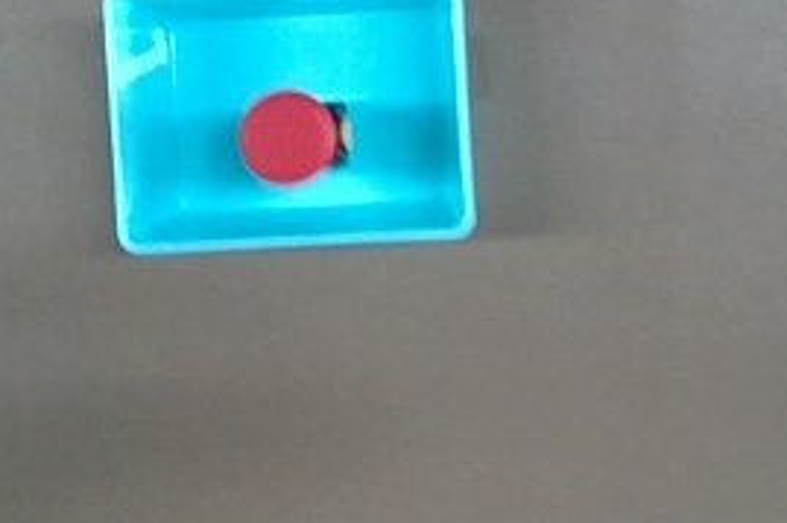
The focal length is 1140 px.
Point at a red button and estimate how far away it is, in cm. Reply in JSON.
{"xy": [288, 127], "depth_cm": 44.6}
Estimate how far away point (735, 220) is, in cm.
52.3
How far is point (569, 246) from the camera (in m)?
0.525
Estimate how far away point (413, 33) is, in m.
0.524
